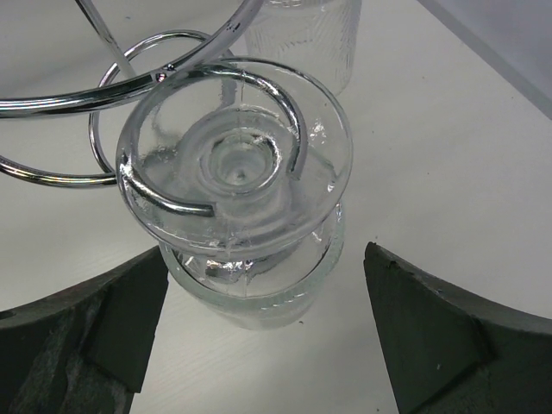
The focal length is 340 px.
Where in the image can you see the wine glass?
[235, 168]

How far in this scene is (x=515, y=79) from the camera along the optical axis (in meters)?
0.371

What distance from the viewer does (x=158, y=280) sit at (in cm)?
13.5

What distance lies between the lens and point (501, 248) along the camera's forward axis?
0.285 meters

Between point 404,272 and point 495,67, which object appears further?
point 495,67

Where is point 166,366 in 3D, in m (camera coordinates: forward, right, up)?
(0.276, -0.091, -0.129)

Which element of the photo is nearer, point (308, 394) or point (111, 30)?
point (308, 394)

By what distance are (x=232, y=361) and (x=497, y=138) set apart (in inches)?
12.84

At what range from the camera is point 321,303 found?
0.931 ft

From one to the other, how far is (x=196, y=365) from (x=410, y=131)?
300 millimetres

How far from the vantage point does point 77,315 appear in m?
0.079

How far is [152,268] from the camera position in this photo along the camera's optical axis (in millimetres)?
128

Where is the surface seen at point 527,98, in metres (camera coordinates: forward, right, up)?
(0.349, 0.263, 0.116)

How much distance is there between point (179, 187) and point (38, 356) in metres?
0.044

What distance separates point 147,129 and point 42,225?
0.343 m

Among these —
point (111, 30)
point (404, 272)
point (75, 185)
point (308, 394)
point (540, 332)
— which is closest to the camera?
point (540, 332)

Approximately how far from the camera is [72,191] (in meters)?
0.364

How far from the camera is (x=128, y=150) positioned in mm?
80
